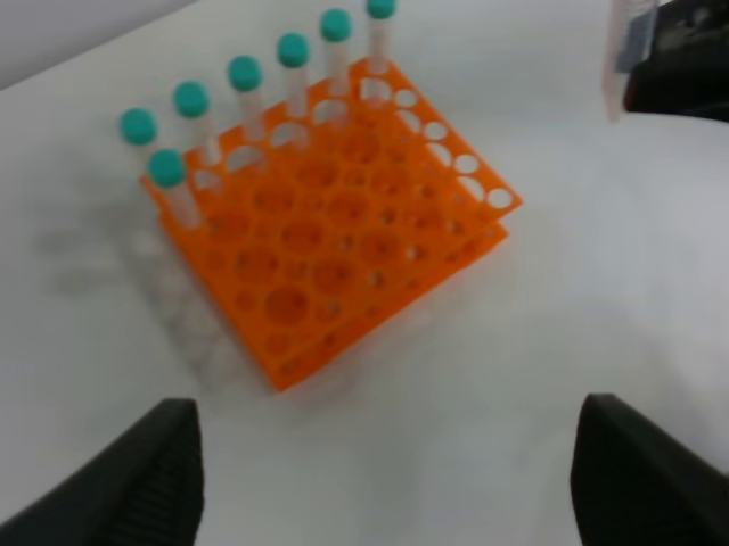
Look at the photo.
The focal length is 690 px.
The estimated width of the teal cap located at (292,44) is nineteen millimetres.
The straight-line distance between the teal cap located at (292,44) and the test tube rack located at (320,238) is one hundred twenty-seven millimetres.
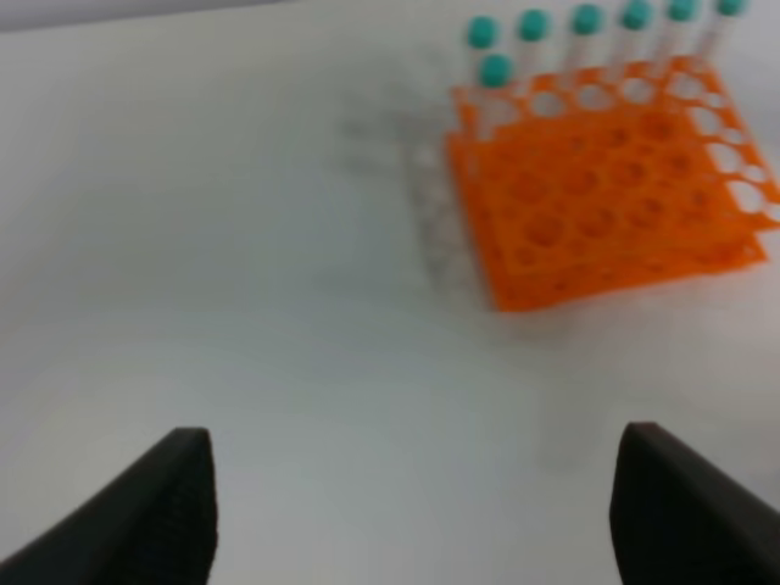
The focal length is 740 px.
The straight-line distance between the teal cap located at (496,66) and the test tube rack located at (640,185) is one hundred thirty-two millimetres.
